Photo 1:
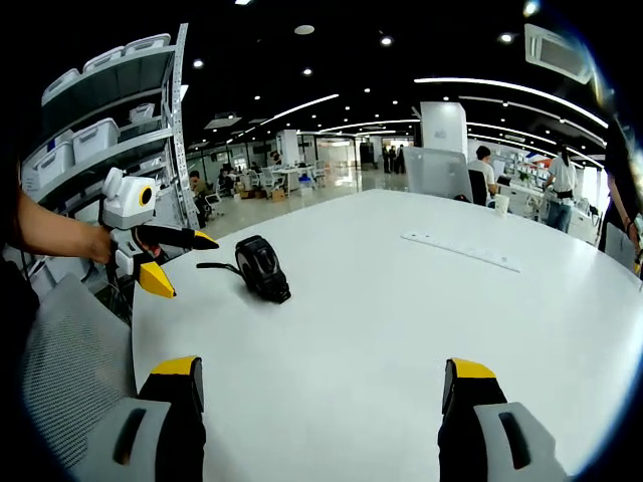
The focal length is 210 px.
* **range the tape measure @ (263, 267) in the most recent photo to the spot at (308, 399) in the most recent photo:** 0.19 meters
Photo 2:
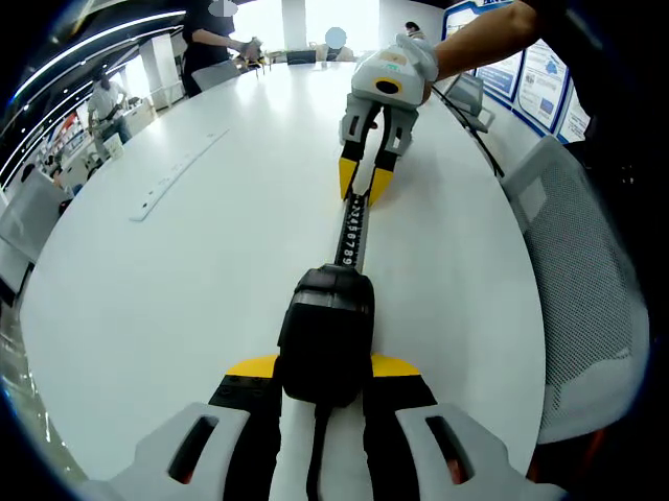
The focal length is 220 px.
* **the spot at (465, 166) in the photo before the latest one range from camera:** 0.96 meters
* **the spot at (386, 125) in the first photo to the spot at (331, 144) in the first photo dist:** 1.66 meters
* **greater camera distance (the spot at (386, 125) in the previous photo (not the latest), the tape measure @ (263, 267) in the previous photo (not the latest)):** the spot at (386, 125) in the previous photo (not the latest)
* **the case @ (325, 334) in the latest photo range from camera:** 0.09 meters
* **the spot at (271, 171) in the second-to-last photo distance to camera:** 4.60 meters
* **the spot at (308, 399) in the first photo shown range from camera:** 0.16 meters
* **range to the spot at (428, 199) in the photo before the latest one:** 0.84 meters
